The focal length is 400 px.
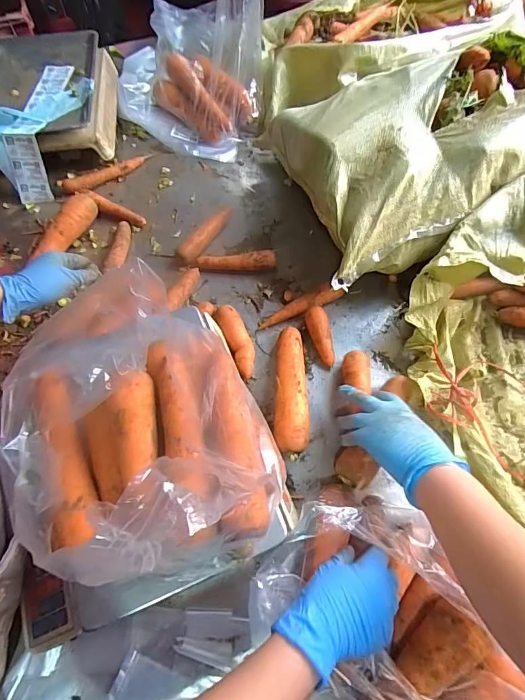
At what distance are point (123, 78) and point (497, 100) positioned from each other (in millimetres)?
813

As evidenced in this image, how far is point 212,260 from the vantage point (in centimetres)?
70.3

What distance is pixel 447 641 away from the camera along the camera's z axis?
0.422 metres

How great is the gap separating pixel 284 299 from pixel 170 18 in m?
0.679

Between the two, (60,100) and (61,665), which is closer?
(61,665)

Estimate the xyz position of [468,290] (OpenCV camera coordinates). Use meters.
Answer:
(0.350, -0.103, 0.679)

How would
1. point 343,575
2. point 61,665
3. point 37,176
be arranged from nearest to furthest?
point 343,575, point 61,665, point 37,176

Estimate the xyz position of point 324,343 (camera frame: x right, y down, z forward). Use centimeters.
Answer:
(9.8, -1.2, 63.7)

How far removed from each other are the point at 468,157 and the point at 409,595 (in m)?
0.604

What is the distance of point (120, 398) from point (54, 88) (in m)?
0.735

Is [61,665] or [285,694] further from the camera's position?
[61,665]

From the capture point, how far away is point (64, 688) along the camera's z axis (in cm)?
47.0

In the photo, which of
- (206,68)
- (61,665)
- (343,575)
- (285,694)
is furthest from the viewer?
(206,68)

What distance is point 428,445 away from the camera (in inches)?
18.45

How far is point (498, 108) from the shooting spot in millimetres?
576

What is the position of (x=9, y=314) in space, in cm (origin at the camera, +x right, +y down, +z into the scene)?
(-31.3, -4.5, 48.0)

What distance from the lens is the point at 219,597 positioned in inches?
19.79

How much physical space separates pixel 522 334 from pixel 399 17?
2.944 ft

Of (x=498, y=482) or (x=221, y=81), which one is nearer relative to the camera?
(x=498, y=482)

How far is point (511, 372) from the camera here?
632mm

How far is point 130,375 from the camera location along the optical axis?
420mm

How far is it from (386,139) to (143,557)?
63.6cm

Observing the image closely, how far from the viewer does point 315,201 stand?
64.9 centimetres
